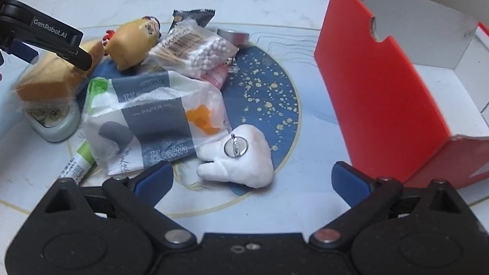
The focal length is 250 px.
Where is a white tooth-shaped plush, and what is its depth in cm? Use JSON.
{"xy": [252, 170], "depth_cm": 17.8}
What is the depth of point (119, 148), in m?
0.18
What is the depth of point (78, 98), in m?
0.24
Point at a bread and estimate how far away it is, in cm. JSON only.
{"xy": [52, 80], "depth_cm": 19.1}
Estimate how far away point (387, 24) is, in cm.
28.6
